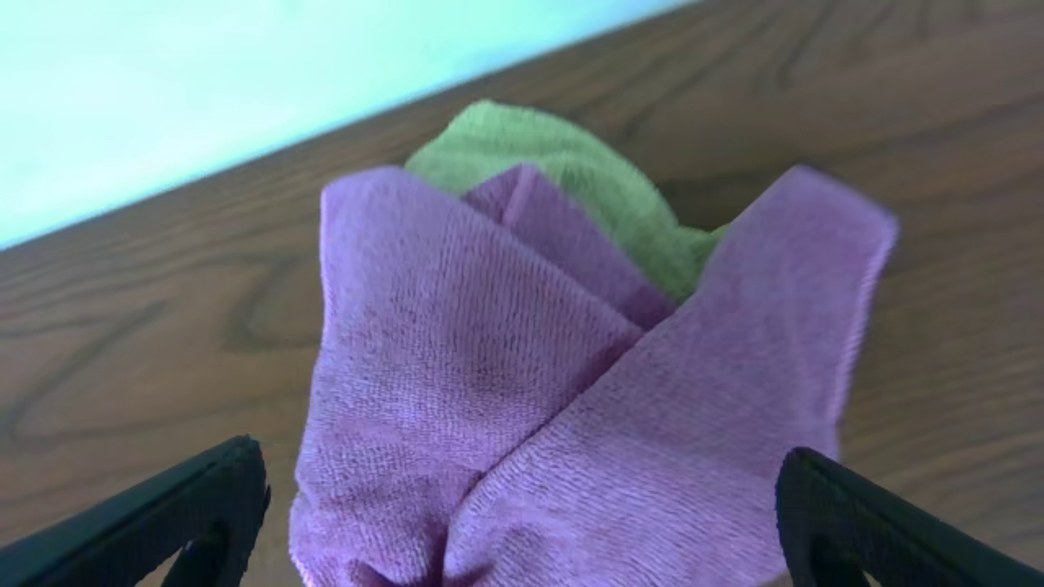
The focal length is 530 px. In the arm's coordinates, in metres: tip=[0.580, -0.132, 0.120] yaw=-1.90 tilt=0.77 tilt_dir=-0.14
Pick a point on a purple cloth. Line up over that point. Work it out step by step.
Purple cloth: at (622, 498)
Going straight down, the gripper lands at: (556, 478)
Gap right in the image ≈ 0.019 m
Gap up in the image ≈ -0.005 m
Image right, in the arm's axes = (cos(yaw), sin(yaw)) = (cos(-1.90), sin(-1.90)) = (-0.323, -0.946)
Image up, in the arm's axes = (-sin(yaw), cos(yaw)) = (0.946, -0.323)
Move = gap right · image right + gap up · image up = 0.019 · (-0.323, -0.946) + (-0.005) · (0.946, -0.323) = (-0.011, -0.016) m
Goal = tip + move = (0.580, -0.132) + (-0.011, -0.016) = (0.569, -0.148) m
Distance to move = √((-0.011)² + (-0.016)²) = 0.019 m
Lined up before the move (within 0.02 m)? 0.019 < 0.02, so yes
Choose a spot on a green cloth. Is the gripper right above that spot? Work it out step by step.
Green cloth: at (498, 136)
Going straight down, the gripper lands at: (556, 478)
Gap right in the image ≈ -0.027 m
Gap up in the image ≈ 0.143 m
Image right, in the arm's axes = (cos(yaw), sin(yaw)) = (cos(-1.90), sin(-1.90)) = (-0.323, -0.946)
Image up, in the arm's axes = (-sin(yaw), cos(yaw)) = (0.946, -0.323)
Move = gap right · image right + gap up · image up = -0.027 · (-0.323, -0.946) + 0.143 · (0.946, -0.323) = (0.144, -0.021) m
Goal = tip + move = (0.580, -0.132) + (0.144, -0.021) = (0.724, -0.153) m
Distance to move = √(0.144² + (-0.021)²) = 0.146 m
Lined up (within 0.02 m)? 0.146 ≥ 0.02, so no
